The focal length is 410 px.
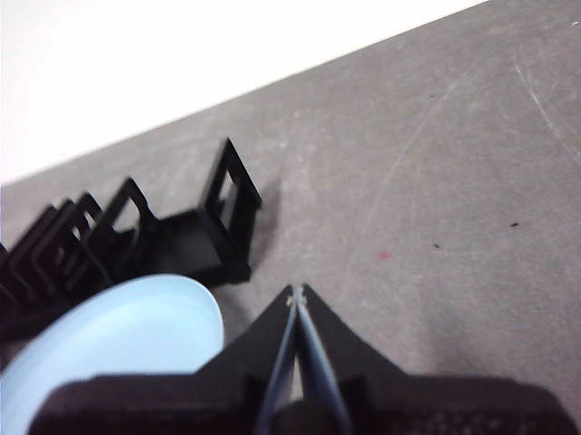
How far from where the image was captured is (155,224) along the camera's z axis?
0.435 metres

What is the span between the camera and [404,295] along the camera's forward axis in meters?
0.268

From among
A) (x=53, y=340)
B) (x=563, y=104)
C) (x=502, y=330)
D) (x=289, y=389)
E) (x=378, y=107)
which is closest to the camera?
(x=289, y=389)

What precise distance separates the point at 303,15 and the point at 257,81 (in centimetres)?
13.7

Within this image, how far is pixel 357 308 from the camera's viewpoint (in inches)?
10.77

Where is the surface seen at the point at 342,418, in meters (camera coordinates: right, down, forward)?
(0.008, 0.034, 0.069)

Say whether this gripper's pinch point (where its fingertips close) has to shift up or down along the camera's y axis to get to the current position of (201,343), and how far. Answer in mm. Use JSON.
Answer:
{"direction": "down", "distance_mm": 59}

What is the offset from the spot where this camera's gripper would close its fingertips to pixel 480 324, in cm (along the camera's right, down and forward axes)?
(10.3, 3.2, 11.0)

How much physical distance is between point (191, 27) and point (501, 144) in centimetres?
57.0

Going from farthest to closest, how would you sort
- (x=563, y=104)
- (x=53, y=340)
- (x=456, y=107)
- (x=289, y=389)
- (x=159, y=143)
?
(x=159, y=143) → (x=456, y=107) → (x=563, y=104) → (x=53, y=340) → (x=289, y=389)

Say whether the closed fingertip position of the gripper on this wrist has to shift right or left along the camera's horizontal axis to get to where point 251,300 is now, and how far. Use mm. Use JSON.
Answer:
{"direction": "left", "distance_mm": 37}

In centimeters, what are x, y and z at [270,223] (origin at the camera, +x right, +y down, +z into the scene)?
(-2.7, 0.7, 39.3)

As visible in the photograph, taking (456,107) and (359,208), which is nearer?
(359,208)

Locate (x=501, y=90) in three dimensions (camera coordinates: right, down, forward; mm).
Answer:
(210, -130, 424)

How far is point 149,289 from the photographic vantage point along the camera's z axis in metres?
0.323

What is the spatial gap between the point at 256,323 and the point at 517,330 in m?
0.181

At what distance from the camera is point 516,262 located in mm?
256

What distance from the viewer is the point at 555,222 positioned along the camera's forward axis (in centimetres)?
26.9

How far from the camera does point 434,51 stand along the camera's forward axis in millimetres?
576

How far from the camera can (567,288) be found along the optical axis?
231 millimetres

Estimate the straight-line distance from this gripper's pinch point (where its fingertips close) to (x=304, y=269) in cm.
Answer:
20.0

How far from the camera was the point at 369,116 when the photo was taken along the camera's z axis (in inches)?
19.34

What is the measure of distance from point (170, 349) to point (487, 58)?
47.3cm

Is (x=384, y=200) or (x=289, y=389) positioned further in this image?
(x=384, y=200)

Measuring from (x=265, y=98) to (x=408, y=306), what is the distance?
51.6 cm

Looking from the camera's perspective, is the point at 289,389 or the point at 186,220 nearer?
the point at 289,389

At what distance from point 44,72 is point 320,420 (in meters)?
0.885
